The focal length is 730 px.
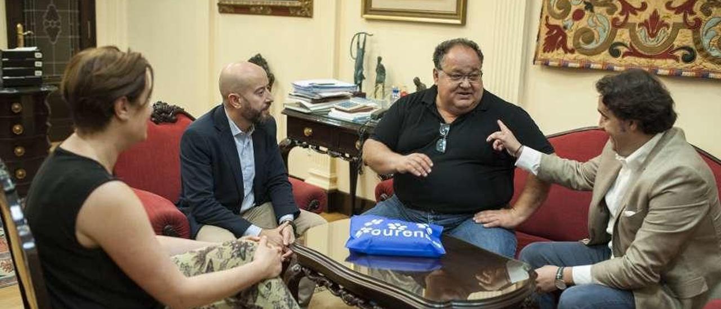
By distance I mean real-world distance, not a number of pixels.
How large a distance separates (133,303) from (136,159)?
172cm

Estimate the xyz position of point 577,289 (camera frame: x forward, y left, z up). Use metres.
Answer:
(2.17, -0.64, -0.40)

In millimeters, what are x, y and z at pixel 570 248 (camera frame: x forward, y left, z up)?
(2527, -725, -324)

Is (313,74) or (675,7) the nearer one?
(675,7)

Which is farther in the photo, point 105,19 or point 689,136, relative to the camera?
point 105,19

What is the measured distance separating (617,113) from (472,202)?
74 centimetres

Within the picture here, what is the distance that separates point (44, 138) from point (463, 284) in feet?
10.6

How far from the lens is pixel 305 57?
4742mm

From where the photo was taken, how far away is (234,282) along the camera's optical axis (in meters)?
1.66

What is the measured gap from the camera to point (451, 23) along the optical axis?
3828 millimetres

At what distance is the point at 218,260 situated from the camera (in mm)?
1828

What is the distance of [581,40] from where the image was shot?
10.6 ft

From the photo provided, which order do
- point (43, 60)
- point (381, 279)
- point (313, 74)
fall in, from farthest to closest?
point (43, 60) → point (313, 74) → point (381, 279)

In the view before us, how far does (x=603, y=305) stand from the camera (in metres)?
2.12

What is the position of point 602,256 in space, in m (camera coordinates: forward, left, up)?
(2.47, -0.82, -0.35)

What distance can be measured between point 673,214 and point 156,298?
1388 mm

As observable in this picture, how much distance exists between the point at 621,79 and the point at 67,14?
17.5ft

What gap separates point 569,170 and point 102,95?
1.74m

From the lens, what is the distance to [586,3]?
10.5 ft

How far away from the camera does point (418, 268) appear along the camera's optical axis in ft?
7.23

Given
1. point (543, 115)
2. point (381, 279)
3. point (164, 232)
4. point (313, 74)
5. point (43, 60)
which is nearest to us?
point (381, 279)

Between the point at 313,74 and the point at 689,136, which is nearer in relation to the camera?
the point at 689,136

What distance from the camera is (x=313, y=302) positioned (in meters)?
3.22
